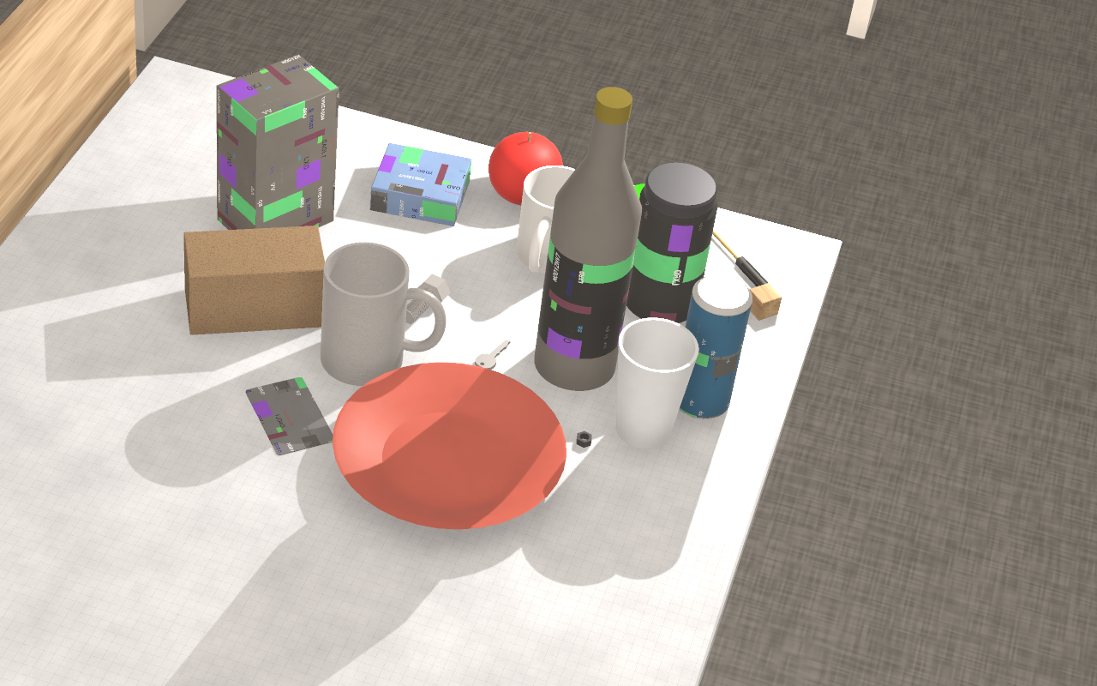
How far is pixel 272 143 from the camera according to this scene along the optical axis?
1950 millimetres

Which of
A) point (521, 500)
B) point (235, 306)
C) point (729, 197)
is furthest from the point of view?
point (729, 197)

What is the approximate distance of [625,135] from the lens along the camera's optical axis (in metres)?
1.77

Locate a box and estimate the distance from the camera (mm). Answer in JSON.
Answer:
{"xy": [254, 279], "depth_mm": 1904}

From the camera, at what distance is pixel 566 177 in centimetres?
204.9

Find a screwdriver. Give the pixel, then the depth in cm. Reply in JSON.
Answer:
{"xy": [744, 265], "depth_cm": 207.1}

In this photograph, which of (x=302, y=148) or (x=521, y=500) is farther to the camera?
(x=302, y=148)

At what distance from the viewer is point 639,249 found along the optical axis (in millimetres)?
1962

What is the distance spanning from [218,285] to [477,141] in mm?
1352

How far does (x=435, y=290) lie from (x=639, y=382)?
256 mm

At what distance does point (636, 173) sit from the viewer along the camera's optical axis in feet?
10.48

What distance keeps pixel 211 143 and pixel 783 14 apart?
5.352 ft

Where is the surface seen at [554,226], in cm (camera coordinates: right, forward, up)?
(0.6, 183.5, 10.0)

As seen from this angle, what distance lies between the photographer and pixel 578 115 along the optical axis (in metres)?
3.29

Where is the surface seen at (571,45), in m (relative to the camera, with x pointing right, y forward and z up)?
(0.037, 3.426, 0.480)

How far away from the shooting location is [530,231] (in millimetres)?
2024

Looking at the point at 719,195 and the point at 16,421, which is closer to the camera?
the point at 16,421

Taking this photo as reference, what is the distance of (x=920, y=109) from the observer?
3394 millimetres

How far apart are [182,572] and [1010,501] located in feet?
4.49
